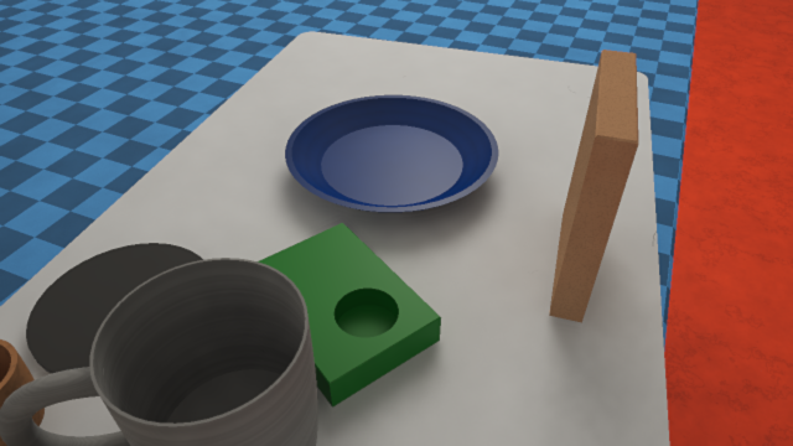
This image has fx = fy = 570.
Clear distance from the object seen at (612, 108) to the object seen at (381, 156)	4.7 cm
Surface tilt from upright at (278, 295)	1°
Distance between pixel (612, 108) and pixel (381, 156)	18.4 cm
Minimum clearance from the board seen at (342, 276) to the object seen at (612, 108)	5.8 cm
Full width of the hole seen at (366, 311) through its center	3.0 cm
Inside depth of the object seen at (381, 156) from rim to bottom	1.3 cm
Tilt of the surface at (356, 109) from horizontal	38°
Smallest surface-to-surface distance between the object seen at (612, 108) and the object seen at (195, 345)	12.1 cm
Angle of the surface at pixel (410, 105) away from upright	52°
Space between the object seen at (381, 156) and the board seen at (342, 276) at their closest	1.3 cm
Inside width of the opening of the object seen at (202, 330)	6.9 cm
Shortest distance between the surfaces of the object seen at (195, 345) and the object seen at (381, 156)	10.3 cm
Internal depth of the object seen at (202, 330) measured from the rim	6.7 cm
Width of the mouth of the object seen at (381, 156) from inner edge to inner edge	13.1 cm
